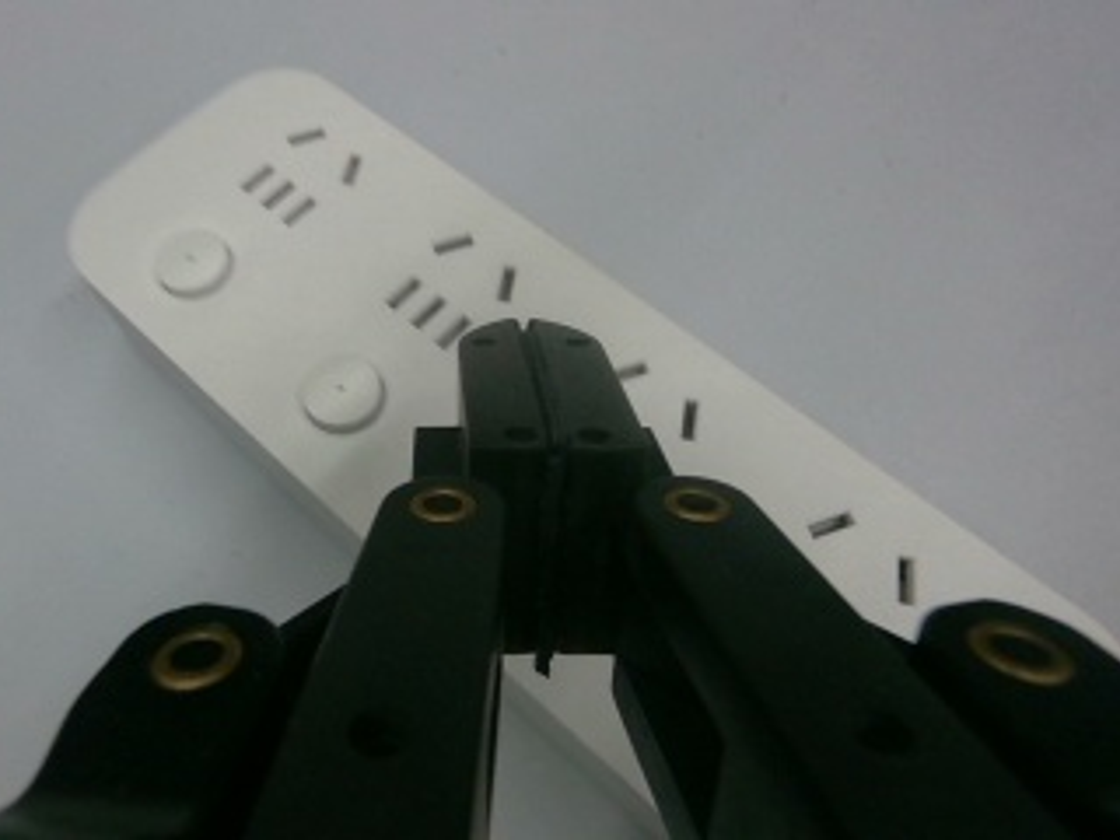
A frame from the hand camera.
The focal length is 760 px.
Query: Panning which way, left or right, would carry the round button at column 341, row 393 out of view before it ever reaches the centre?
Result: right
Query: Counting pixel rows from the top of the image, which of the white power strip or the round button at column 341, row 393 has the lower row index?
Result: the white power strip
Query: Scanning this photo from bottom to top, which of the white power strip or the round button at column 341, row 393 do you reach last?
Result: the white power strip
